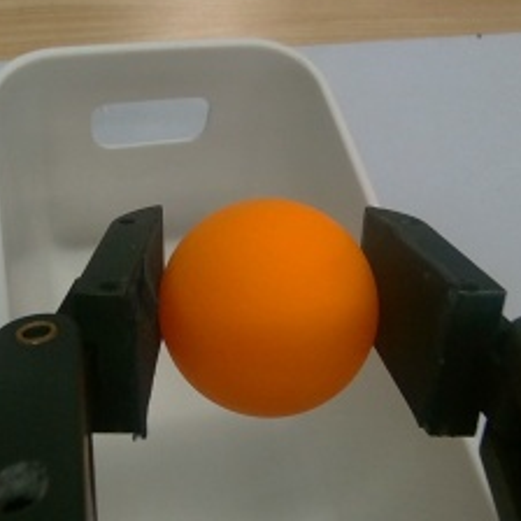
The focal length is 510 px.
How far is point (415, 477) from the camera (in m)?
0.135
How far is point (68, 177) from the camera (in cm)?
19.1
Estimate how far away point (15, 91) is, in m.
0.148
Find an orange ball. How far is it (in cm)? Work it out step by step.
Pixel: (268, 284)
Endpoints: (193, 383), (346, 230)
Span in the image = √((346 − 193)² + (383 − 230)²) = 216 px
Actual span ≈ 4.1 cm
Depth = focal length × actual span / span in the image = 510 × 4.1 / 216 = 9.7 cm
